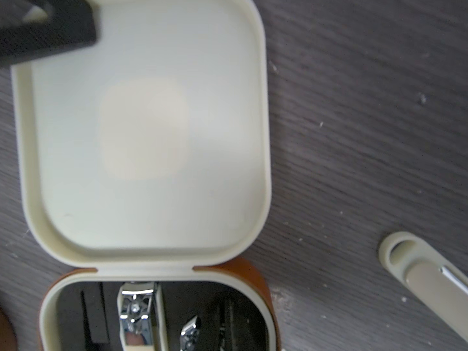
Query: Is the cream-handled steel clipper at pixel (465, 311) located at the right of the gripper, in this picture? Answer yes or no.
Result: yes
